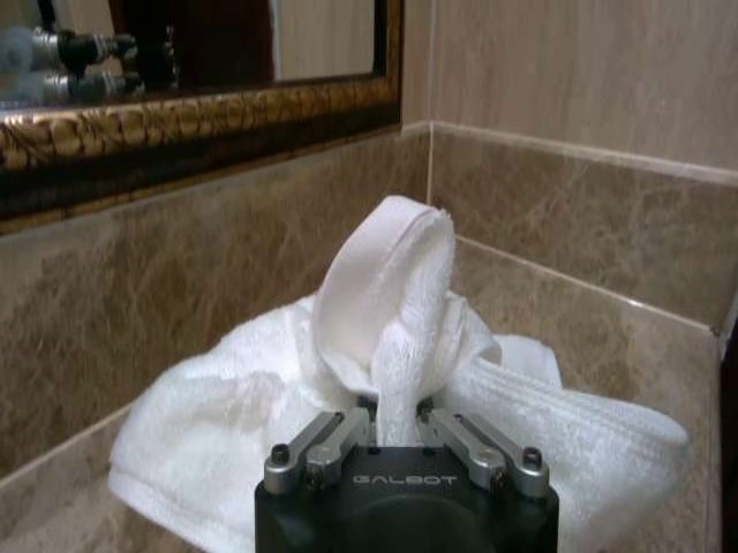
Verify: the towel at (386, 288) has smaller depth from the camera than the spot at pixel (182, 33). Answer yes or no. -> yes
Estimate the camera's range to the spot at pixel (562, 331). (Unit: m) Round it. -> around 0.40 meters
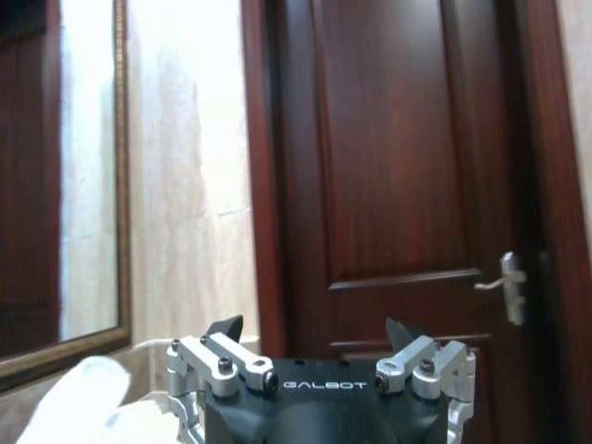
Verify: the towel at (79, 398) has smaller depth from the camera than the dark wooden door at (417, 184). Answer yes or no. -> yes
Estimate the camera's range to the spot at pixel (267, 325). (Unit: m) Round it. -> around 0.88 meters
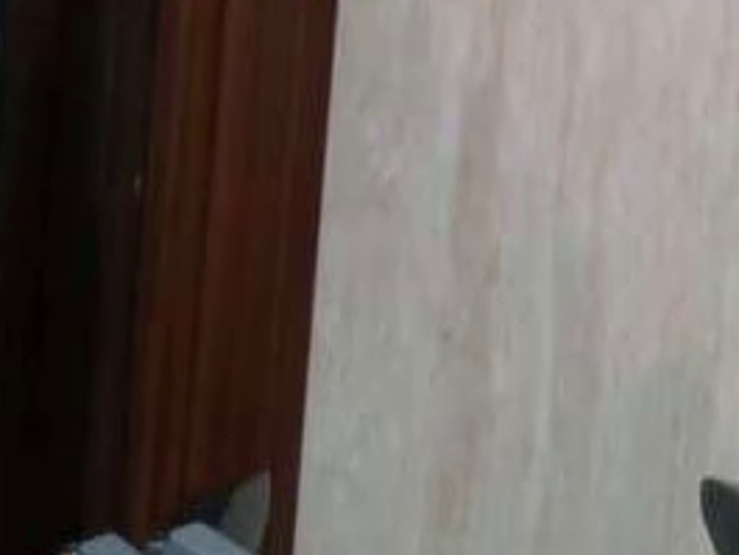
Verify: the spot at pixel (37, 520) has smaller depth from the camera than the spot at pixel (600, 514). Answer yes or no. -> yes
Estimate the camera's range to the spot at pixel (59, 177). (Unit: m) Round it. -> around 0.39 meters
